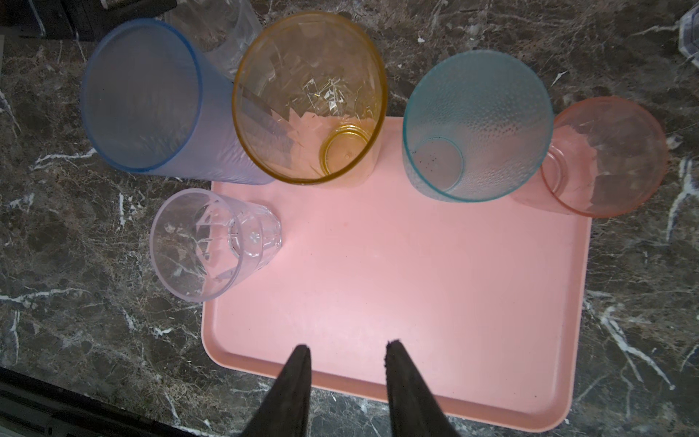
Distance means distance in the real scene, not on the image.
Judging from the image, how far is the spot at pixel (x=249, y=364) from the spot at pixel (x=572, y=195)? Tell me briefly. Approximately 37.1 centimeters.
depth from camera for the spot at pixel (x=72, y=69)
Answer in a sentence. It's 32.3 centimeters away.
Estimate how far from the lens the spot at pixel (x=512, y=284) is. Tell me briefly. Approximately 23.9 centimeters.
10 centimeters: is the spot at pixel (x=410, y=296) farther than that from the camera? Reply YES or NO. YES.
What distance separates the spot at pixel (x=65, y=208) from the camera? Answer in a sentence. It's about 32.7 centimeters away.
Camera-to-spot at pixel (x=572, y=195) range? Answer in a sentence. The spot at pixel (x=572, y=195) sits about 22.8 centimeters away.
